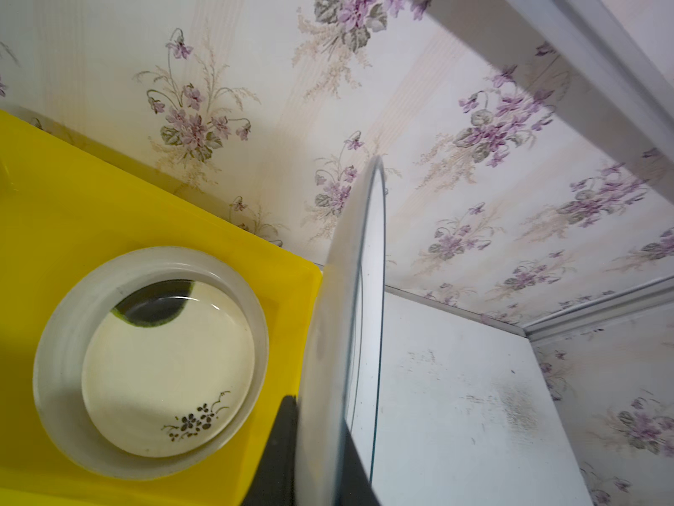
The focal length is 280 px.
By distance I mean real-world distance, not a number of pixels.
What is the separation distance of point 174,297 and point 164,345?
0.148 ft

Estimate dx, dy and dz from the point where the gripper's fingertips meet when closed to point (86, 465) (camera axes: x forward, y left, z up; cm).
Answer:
(9.5, 17.1, -9.3)

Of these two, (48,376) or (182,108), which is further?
(182,108)

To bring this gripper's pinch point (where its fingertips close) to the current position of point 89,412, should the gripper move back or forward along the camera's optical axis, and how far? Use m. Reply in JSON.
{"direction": "forward", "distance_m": 0.116}

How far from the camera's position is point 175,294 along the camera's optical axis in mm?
283

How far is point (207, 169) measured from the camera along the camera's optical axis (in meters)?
0.36

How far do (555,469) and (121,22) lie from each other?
89.2 cm

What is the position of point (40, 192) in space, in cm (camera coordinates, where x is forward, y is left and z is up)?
(28.0, 32.7, 6.2)

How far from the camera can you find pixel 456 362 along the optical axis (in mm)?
557

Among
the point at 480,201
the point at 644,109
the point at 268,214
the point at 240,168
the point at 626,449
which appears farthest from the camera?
the point at 626,449

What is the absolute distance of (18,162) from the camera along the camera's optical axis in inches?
10.00

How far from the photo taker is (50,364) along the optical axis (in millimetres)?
203

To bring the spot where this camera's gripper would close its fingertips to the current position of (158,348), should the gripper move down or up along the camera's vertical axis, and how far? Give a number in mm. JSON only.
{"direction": "down", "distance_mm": 36}

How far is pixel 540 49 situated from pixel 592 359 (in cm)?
68.5

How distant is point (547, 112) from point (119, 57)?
0.48 m

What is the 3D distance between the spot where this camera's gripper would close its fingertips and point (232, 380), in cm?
22.0

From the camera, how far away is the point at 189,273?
0.29 meters

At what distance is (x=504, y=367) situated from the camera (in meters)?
0.63

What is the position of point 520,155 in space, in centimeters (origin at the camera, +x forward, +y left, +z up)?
(40.1, -24.1, 12.2)

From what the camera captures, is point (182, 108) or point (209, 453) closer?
point (209, 453)

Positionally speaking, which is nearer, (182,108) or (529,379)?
(182,108)

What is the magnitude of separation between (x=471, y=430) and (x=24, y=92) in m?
0.74

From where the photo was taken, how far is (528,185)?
17.35 inches

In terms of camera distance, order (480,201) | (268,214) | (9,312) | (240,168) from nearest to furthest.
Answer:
1. (9,312)
2. (240,168)
3. (268,214)
4. (480,201)

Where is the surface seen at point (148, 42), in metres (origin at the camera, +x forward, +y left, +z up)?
(0.260, 0.187, 0.194)

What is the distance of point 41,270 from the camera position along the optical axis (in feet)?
0.86

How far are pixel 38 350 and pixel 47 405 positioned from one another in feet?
0.13
